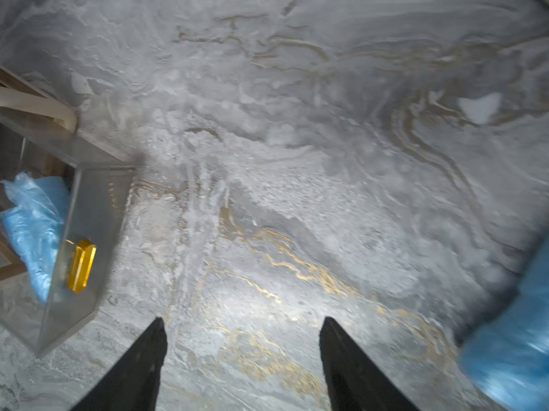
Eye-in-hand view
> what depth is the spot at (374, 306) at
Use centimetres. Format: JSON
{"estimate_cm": 19.6}
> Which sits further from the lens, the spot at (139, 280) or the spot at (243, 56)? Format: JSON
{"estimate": "spot at (139, 280)"}
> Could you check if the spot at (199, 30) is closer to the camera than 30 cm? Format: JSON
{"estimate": true}
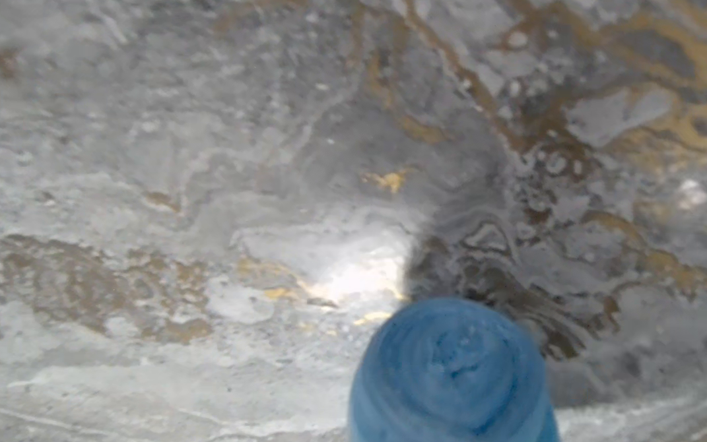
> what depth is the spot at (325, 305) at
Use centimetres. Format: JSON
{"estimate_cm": 10.7}
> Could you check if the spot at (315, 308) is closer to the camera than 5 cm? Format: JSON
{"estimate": false}
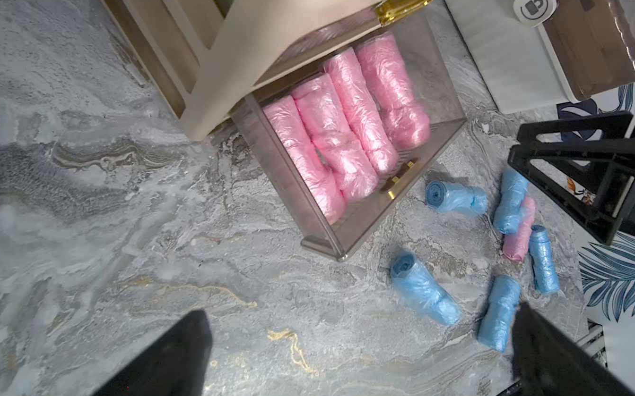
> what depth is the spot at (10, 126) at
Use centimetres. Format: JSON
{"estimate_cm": 26.4}
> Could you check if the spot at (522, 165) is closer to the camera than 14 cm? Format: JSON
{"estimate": false}
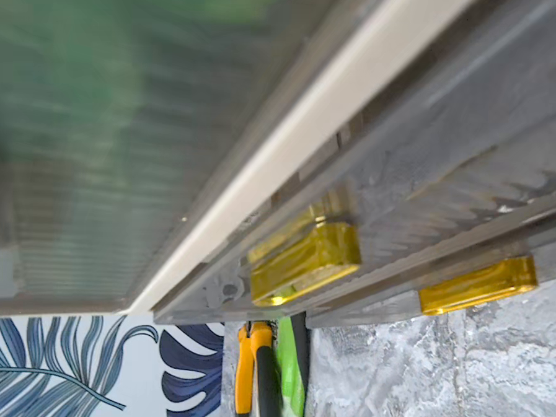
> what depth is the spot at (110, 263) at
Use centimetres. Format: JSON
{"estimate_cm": 13.7}
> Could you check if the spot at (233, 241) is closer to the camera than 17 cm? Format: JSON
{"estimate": true}
